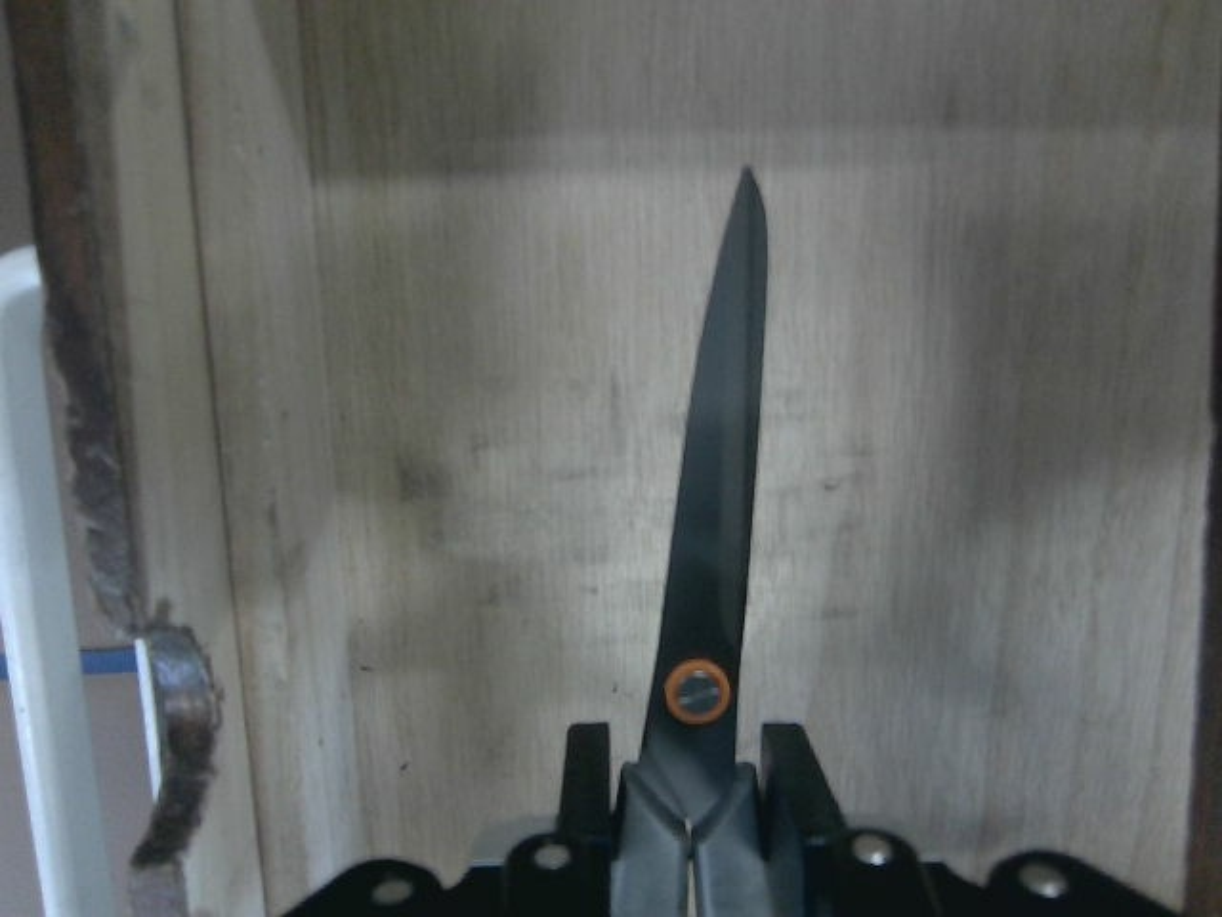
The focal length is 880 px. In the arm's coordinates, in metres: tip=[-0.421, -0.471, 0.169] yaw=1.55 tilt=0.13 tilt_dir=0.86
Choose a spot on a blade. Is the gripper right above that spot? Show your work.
Blade: pixel (684, 759)
Going straight down, the gripper lands at: (684, 778)
Offset right in the image: about -0.003 m
Offset up in the image: about 0.014 m
Image right, in the arm's axes = (cos(yaw), sin(yaw)) = (cos(1.55), sin(1.55)) = (0.021, 1.000)
Image up, in the arm's axes = (-sin(yaw), cos(yaw)) = (-1.000, 0.021)
Move = offset right * image right + offset up * image up = -0.003 * (0.021, 1.000) + 0.014 * (-1.000, 0.021) = (-0.014, -0.003) m
Goal = tip + move = (-0.421, -0.471) + (-0.014, -0.003) = (-0.435, -0.474) m
Length of the move = sqrt((-0.014)^2 + (-0.003)^2) = 0.014 m
Lined up (within 0.02 m)? 0.014 < 0.02, so yes
